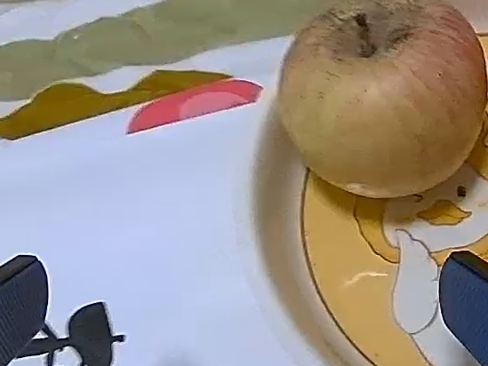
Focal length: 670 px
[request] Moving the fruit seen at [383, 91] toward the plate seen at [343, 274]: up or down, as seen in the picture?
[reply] Down.
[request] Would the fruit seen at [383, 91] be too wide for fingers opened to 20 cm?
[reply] No.
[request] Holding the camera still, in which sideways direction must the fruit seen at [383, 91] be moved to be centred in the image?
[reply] Left.
